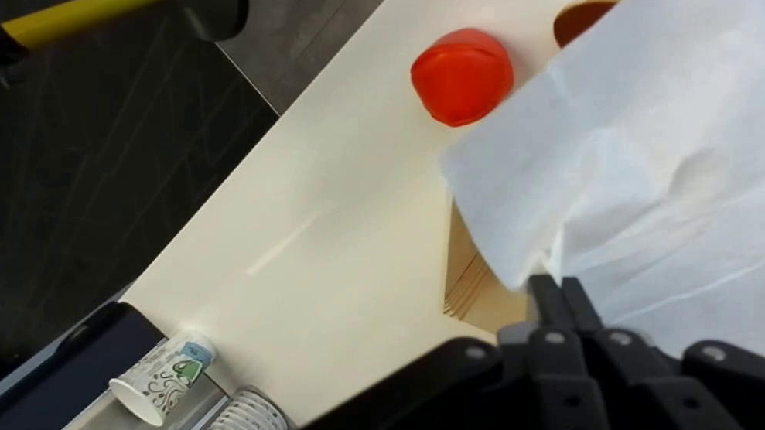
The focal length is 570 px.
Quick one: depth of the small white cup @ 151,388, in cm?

about 75.4 centimeters

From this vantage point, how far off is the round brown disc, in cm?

about 29.1 centimeters

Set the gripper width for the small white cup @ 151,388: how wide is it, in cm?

about 7.3 centimeters

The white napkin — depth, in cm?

about 17.7 centimeters

